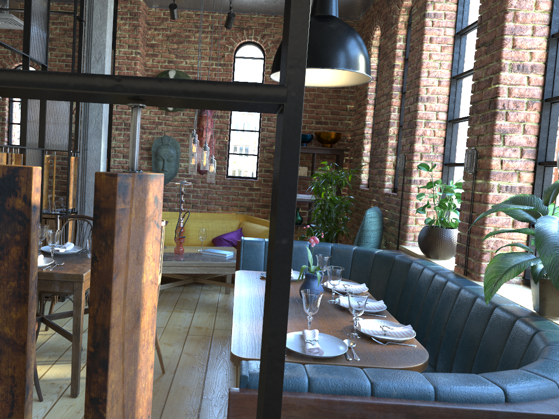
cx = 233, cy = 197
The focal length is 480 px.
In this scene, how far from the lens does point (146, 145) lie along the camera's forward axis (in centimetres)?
621

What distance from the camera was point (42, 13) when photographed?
3.74 m

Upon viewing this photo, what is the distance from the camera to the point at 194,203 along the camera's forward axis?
20.5 ft

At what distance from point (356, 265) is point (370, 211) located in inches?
23.2

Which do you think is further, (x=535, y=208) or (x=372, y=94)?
(x=372, y=94)

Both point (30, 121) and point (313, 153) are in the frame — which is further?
point (313, 153)

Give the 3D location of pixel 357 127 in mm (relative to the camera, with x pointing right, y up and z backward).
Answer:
(1485, 837, -5769)

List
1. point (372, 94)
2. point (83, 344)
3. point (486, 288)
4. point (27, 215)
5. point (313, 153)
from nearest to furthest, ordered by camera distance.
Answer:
1. point (27, 215)
2. point (486, 288)
3. point (83, 344)
4. point (372, 94)
5. point (313, 153)

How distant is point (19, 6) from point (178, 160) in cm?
283

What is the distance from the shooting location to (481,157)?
2765 mm

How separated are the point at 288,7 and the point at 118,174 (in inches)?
5.3

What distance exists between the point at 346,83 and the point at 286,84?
8.42 ft

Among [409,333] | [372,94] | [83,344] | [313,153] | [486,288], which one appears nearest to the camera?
[486,288]

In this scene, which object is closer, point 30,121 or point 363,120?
point 30,121

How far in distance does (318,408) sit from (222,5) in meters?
5.45

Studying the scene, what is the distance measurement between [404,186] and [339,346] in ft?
7.70

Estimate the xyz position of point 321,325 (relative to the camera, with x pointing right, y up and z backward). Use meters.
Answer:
(0.41, -0.60, -2.25)

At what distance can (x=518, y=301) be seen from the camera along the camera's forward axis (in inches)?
90.1

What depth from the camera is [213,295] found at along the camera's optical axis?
16.7 ft

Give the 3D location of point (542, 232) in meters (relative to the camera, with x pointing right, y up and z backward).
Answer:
(1.20, -0.14, -1.87)

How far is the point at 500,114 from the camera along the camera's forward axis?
2624 mm

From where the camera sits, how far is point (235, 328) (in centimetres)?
214

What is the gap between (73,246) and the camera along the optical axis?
3.39m
